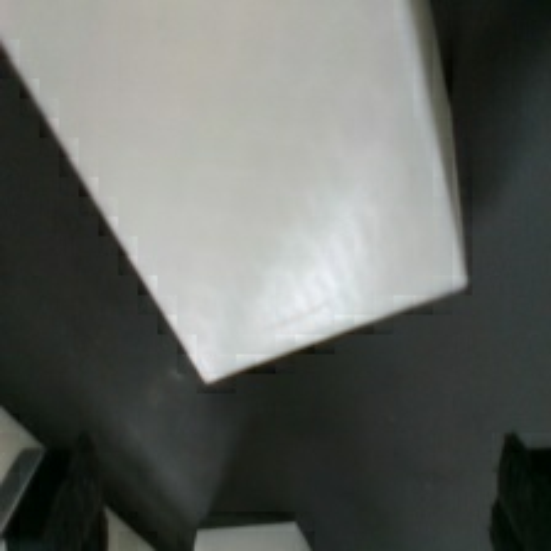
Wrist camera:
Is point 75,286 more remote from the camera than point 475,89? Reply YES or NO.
YES
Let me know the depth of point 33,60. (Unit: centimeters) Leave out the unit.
6.4
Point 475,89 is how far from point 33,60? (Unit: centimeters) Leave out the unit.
8.5
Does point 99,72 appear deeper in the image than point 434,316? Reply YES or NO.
NO
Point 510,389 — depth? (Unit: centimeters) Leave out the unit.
11.9
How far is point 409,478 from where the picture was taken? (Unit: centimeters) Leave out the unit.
14.9
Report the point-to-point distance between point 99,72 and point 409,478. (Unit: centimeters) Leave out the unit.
13.2
